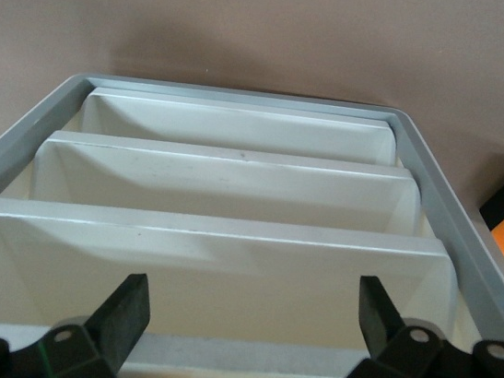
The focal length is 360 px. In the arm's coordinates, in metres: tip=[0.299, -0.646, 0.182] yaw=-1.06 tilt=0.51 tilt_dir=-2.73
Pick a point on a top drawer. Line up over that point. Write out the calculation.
Top drawer: at (257, 356)
Where the gripper would land: (255, 295)
Offset right in the picture ~ 0.003 m
Offset up in the picture ~ -0.002 m
Picture right, in the arm's axes = (cos(yaw), sin(yaw)) = (cos(-1.06), sin(-1.06)) = (0.489, -0.872)
Picture up, in the arm's axes = (-sin(yaw), cos(yaw)) = (0.872, 0.489)
Move = offset right * picture right + offset up * picture up = 0.003 * (0.489, -0.872) + (-0.002) * (0.872, 0.489) = (0.000, -0.004) m
Goal = tip + move = (0.299, -0.646) + (0.000, -0.004) = (0.299, -0.650) m
Distance to move = sqrt(0.000**2 + (-0.004)**2) = 0.004 m
Already lined up (within 0.02 m)? 0.004 < 0.02, so yes
